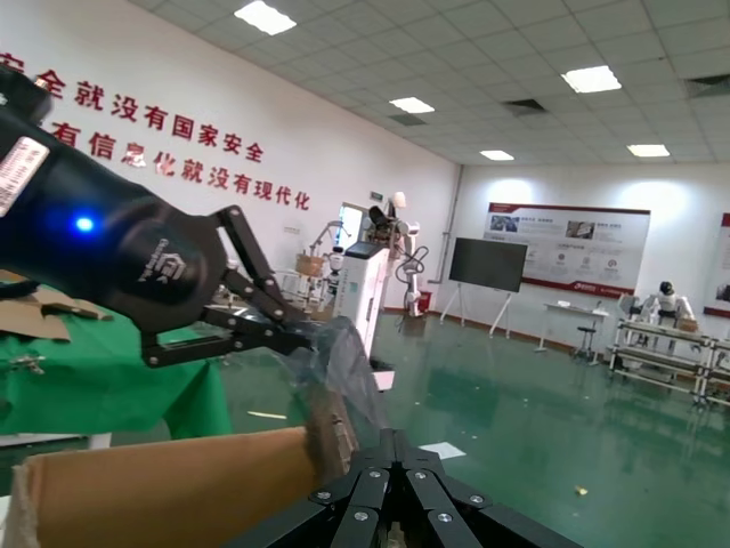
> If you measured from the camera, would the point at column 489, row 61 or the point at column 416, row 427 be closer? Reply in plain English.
Between the point at column 489, row 61 and the point at column 416, row 427, the one that comes first in depth is the point at column 416, row 427.
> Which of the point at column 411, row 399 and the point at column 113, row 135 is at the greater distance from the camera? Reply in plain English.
As for the point at column 411, row 399 and the point at column 113, row 135, the farther away is the point at column 113, row 135.
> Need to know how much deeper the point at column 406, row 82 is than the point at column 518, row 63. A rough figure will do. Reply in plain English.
From the viewpoint, the point at column 406, row 82 is farther than the point at column 518, row 63 by approximately 0.9 m.
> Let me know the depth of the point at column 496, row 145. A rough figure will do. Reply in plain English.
The point at column 496, row 145 sits 7.4 m from the camera.
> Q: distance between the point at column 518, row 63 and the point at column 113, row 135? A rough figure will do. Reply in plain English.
Between the point at column 518, row 63 and the point at column 113, row 135, the distance is 4.8 m.
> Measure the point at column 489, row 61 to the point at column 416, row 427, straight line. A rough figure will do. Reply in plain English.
The Euclidean distance from the point at column 489, row 61 to the point at column 416, row 427 measures 4.2 m.
